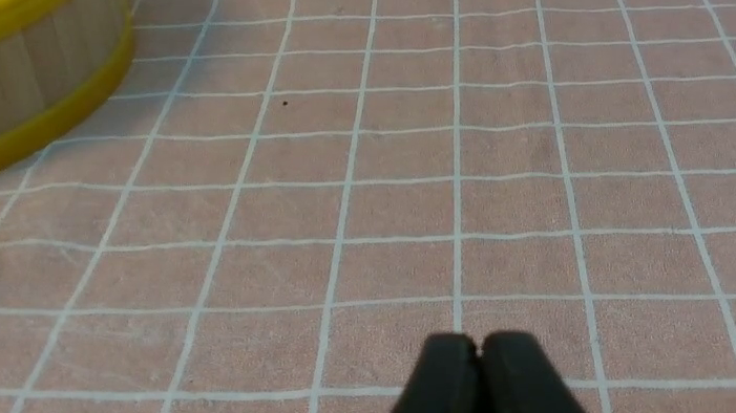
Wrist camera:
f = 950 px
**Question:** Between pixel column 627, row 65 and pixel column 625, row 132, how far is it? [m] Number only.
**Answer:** 0.062

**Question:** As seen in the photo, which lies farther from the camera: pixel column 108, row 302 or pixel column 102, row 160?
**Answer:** pixel column 102, row 160

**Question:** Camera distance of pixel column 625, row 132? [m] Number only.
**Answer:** 0.427

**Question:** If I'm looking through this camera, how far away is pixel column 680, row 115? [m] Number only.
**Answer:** 0.434

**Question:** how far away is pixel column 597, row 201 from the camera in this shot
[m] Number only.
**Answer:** 0.389

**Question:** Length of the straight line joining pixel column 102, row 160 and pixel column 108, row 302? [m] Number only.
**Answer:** 0.099

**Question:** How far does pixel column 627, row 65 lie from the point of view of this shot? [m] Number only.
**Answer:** 0.474

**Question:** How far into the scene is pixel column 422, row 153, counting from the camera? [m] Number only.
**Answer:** 0.428

